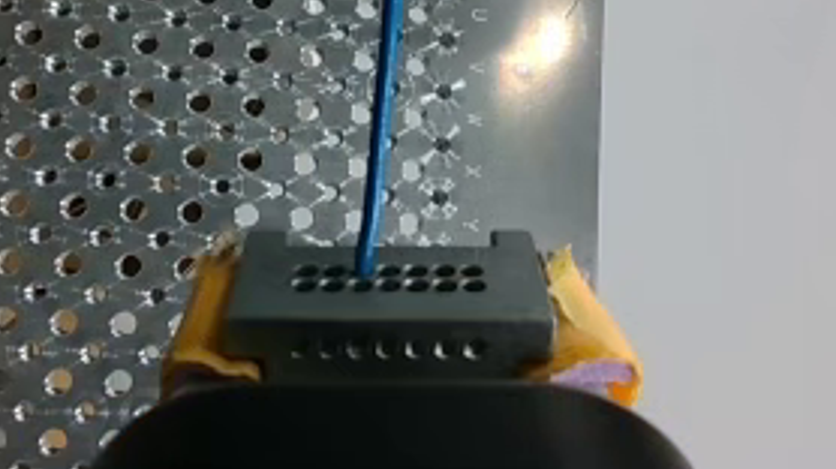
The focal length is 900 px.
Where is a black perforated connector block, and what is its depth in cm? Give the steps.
Pixel: (443, 320)
Endpoints: (230, 306), (548, 306)
Apparent size = 548 - 230 = 318 px
Actual size ~ 3.8 cm
Depth = focal length * actual size / apparent size = 900 * 3.8 / 318 = 10.8 cm
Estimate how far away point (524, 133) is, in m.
0.341
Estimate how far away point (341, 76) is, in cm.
33.4
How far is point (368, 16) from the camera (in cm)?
33.9
